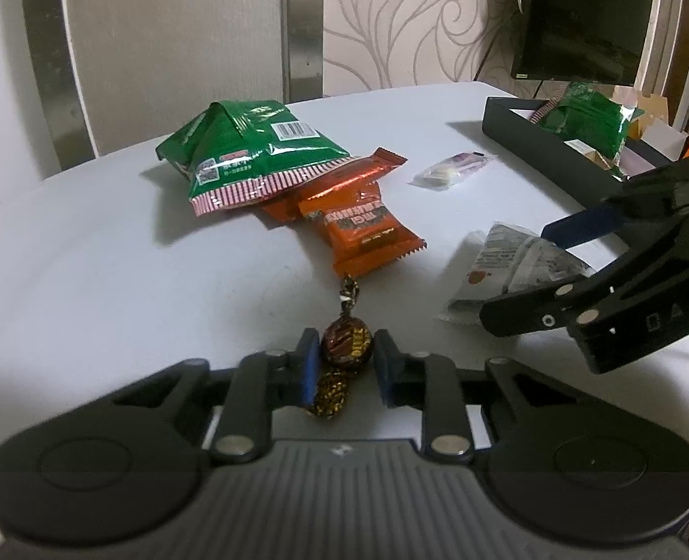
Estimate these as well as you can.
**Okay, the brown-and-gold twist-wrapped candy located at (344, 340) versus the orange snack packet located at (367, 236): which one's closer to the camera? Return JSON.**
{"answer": "brown-and-gold twist-wrapped candy"}

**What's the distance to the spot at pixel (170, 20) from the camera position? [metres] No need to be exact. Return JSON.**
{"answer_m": 0.32}

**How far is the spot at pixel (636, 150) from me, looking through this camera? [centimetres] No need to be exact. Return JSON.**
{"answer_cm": 32}

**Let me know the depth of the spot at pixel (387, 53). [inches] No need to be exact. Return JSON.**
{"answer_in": 22}

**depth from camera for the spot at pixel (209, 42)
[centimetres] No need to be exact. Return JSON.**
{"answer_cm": 36}

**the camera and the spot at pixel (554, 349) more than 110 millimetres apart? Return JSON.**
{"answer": true}

